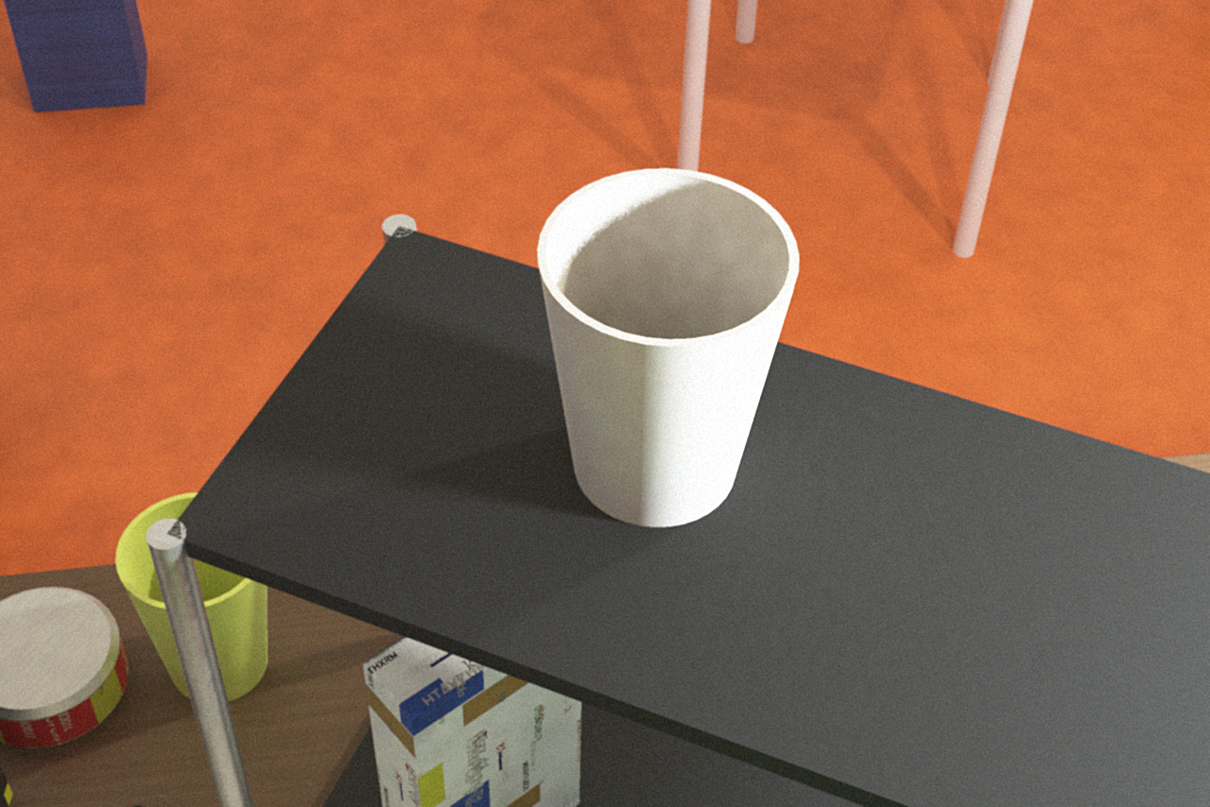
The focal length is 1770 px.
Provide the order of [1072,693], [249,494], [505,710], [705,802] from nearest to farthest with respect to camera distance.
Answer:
[1072,693]
[249,494]
[505,710]
[705,802]

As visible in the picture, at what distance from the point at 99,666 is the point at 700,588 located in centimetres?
42.2

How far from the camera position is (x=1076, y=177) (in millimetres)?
2462

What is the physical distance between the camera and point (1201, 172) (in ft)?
8.119

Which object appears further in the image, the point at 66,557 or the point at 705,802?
the point at 66,557

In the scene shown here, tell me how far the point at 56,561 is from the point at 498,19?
113.3 cm

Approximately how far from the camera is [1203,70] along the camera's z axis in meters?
2.635

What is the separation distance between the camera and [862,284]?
230.5cm

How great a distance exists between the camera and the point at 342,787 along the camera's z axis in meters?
0.908

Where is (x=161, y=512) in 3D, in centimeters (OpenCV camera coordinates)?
(-23.0, 5.7, 91.8)

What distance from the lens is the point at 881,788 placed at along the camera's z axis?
583 mm

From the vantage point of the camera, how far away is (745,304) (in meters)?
0.640

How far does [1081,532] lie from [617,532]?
0.173 meters

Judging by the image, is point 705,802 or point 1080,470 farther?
point 705,802

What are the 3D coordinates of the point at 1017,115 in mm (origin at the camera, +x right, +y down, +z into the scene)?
(595, -415, 2552)

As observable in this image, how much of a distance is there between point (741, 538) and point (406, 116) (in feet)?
6.404

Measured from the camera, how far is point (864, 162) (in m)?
2.474
